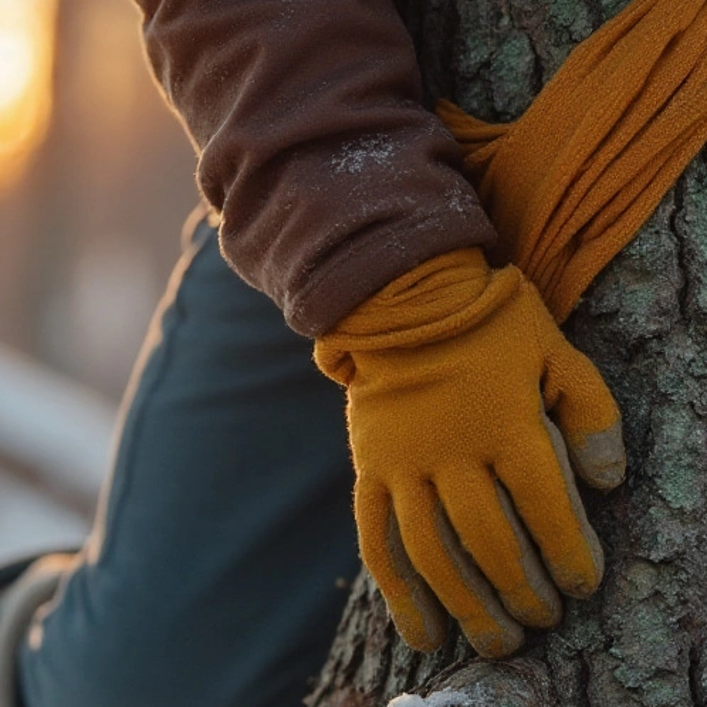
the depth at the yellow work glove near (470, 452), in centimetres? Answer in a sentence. That's 84.9 centimetres.
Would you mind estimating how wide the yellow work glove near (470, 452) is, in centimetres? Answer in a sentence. It measures about 12.8 centimetres.
